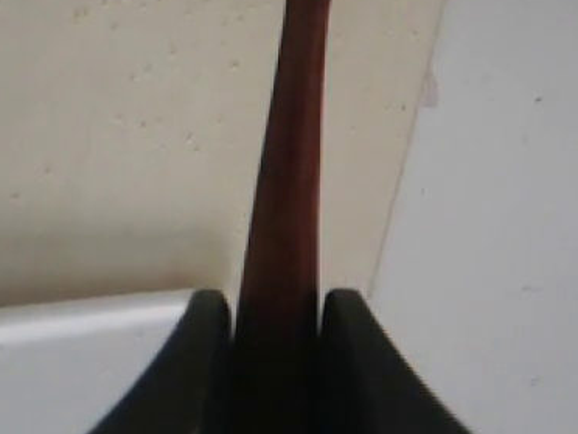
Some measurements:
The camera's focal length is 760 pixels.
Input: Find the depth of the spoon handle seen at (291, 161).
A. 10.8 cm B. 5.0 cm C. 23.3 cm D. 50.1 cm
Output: A. 10.8 cm
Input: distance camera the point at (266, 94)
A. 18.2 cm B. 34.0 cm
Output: B. 34.0 cm
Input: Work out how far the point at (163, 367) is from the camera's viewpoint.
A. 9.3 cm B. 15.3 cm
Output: A. 9.3 cm
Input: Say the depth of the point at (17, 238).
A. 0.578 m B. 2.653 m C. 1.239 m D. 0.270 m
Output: D. 0.270 m
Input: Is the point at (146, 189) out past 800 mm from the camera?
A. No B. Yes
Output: A. No
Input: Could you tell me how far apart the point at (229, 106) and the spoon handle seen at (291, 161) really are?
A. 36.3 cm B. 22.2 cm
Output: B. 22.2 cm
